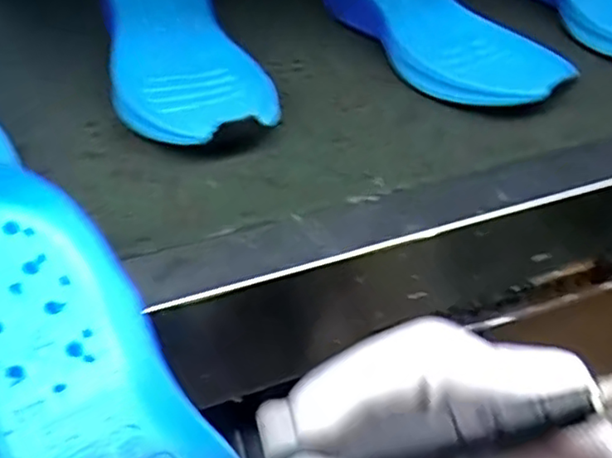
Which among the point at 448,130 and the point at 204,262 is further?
the point at 448,130

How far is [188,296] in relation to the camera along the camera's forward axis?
0.327m

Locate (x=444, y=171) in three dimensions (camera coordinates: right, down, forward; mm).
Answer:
(87, -37, 409)

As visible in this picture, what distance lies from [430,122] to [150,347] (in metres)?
0.265

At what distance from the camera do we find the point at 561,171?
1.319ft

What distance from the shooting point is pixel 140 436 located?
0.261 meters

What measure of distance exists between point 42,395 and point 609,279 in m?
0.383

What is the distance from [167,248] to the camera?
355mm

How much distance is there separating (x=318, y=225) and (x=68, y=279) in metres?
0.136

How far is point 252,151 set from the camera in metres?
0.418

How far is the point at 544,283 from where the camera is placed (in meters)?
0.437

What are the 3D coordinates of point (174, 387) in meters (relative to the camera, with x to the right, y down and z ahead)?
(-0.052, 0.063, 0.267)

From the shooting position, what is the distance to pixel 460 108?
457mm

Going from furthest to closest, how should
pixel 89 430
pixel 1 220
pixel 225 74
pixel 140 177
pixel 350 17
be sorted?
pixel 350 17, pixel 225 74, pixel 140 177, pixel 1 220, pixel 89 430

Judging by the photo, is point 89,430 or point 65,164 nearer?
point 89,430

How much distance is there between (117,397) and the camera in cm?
26.6

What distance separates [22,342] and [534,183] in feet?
0.953

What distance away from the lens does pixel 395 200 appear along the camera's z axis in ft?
1.240

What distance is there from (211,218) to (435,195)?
5.19 inches

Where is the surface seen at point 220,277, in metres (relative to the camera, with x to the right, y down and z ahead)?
(-0.043, 0.025, 0.336)

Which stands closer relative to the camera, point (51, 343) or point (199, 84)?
point (51, 343)

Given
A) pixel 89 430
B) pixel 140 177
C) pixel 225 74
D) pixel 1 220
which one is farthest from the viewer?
pixel 225 74

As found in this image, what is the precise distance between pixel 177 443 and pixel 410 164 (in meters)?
0.225
